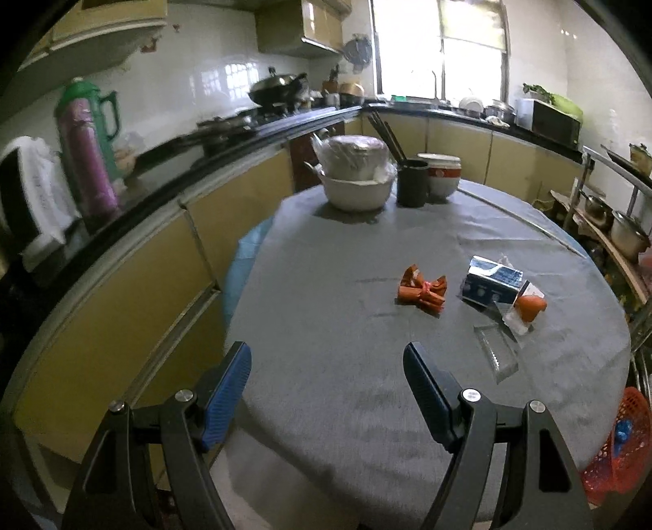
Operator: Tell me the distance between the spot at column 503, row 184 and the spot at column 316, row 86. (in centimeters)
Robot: 167.2
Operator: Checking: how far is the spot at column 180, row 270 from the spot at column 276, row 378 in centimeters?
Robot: 32.8
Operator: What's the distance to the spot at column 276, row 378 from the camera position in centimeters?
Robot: 26.7
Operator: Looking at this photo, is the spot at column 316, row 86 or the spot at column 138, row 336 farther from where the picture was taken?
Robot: spot at column 316, row 86
